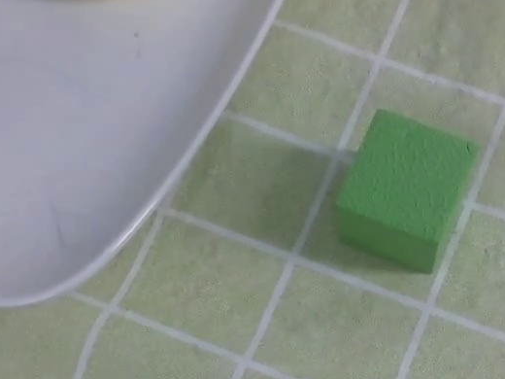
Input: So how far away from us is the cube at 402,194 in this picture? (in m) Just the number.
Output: 0.263
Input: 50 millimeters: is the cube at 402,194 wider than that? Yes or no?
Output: no
